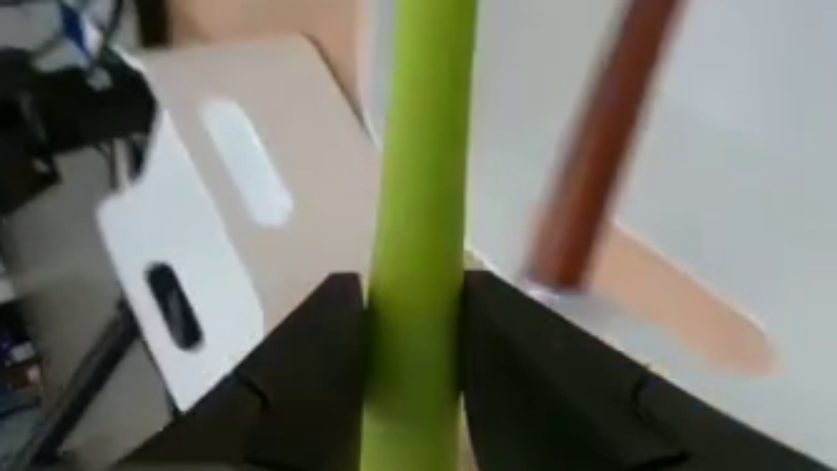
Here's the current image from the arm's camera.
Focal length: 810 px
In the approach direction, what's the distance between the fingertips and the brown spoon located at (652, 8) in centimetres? approx. 4.2 cm
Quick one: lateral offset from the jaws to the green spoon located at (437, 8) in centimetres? right by 0.3 cm
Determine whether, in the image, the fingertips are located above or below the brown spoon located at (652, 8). below
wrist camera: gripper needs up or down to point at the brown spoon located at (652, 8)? up
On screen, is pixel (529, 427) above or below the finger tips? below
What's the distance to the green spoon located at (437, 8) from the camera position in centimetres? approx. 9.9 cm
